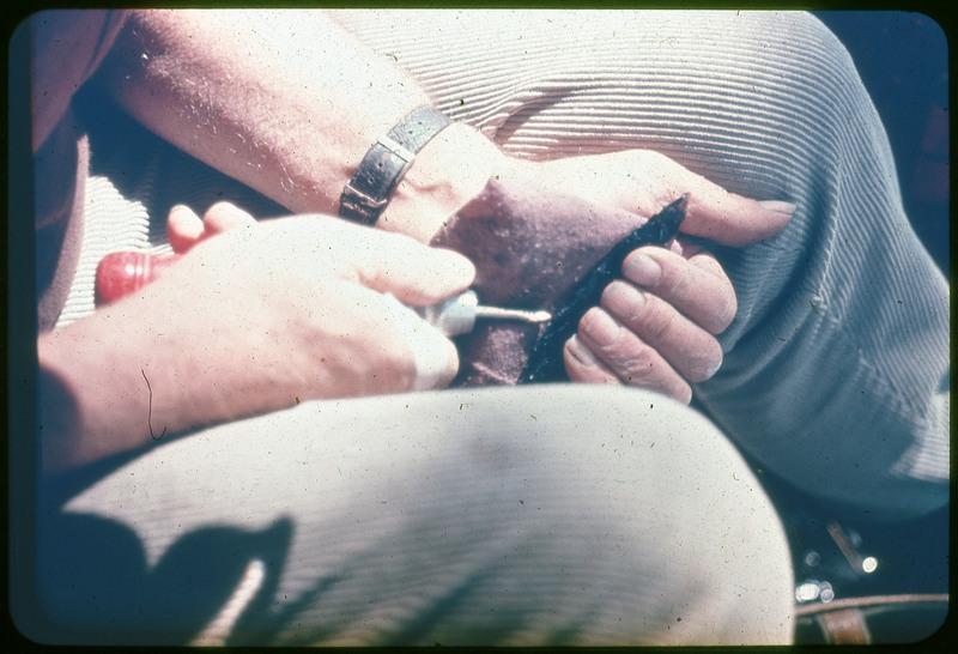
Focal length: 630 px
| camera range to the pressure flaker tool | 253mm |
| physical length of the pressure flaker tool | 180mm |
